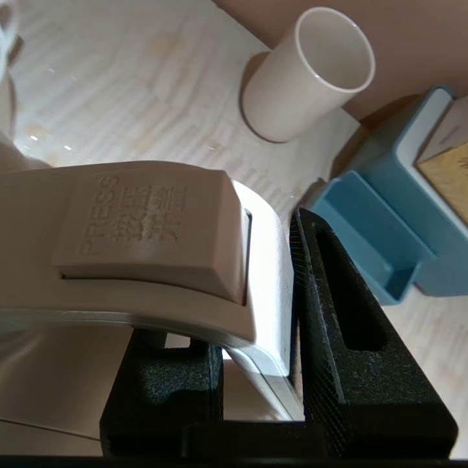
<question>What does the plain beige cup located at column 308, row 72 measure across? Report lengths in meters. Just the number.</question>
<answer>0.065</answer>
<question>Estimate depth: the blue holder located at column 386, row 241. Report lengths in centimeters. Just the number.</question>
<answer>38.8</answer>
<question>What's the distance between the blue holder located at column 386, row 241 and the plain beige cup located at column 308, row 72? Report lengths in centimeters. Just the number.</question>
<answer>17.7</answer>
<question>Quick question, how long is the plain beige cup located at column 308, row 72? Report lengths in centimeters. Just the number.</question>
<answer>11.7</answer>
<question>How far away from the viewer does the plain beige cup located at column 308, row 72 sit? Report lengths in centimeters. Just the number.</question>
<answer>29.9</answer>
